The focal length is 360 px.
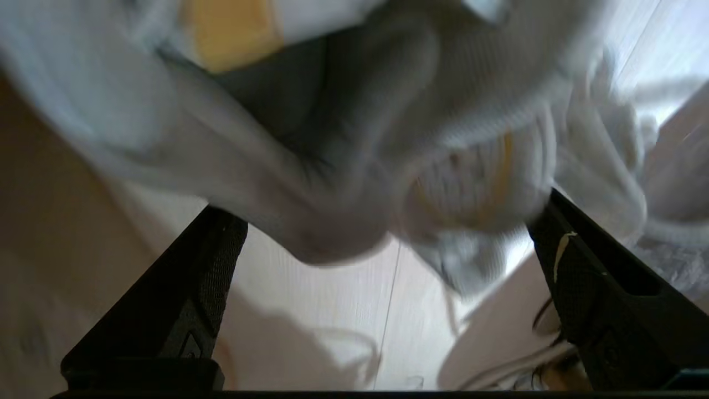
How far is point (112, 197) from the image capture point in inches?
7.54

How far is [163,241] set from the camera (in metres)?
0.23

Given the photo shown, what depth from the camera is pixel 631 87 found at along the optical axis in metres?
0.32

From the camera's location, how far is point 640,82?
32.3cm

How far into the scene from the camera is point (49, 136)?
159 mm

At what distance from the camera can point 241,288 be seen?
290 mm

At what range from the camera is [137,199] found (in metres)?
0.20

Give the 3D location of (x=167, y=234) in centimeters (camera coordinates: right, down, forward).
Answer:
(-12.0, 2.2, 22.4)

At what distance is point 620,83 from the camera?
0.31 m

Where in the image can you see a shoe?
[343,144]
